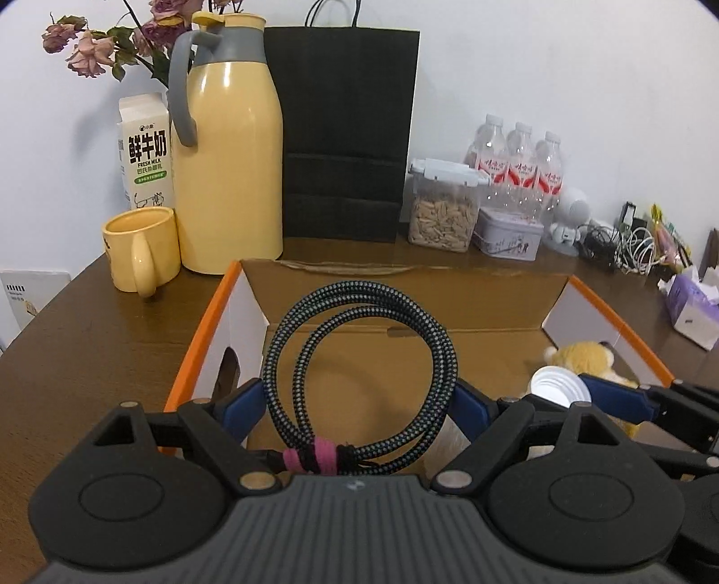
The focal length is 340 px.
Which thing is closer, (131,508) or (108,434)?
(131,508)

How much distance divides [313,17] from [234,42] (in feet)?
0.820

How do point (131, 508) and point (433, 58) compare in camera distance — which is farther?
point (433, 58)

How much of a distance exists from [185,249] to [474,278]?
330 mm

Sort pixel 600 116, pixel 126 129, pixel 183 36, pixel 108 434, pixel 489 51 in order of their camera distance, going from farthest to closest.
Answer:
pixel 600 116 → pixel 489 51 → pixel 126 129 → pixel 183 36 → pixel 108 434

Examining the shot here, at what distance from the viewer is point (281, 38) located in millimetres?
365

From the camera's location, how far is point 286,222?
0.497 meters

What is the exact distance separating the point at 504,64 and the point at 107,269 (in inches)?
28.96

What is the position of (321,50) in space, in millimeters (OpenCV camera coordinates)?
(-49, -353, 375)

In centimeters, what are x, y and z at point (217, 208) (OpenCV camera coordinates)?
(-15.6, -10.4, 34.4)

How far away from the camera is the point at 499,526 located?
44 mm

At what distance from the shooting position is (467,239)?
49.7 centimetres

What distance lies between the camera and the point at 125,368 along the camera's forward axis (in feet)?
0.779

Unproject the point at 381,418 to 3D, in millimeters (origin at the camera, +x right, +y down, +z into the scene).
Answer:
(17, 84, 230)

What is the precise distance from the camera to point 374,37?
1.173ft

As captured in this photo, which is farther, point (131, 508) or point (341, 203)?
point (341, 203)

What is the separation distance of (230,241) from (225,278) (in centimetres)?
15.3

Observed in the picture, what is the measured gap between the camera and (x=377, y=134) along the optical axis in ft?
1.428

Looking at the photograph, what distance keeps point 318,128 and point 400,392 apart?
378 mm

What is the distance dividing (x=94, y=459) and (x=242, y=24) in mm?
405

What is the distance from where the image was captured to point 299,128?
0.436 meters

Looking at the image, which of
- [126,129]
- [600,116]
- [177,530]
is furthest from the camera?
[600,116]

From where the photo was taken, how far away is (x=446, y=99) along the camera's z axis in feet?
1.649
